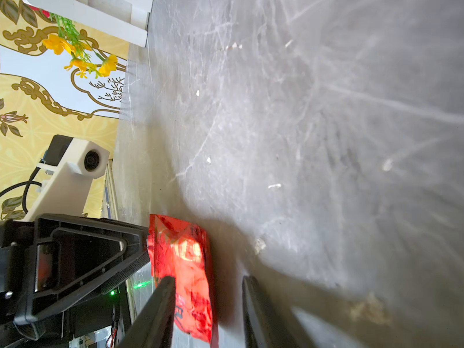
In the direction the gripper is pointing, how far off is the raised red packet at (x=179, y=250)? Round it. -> around 1 in
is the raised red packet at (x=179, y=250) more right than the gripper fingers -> no
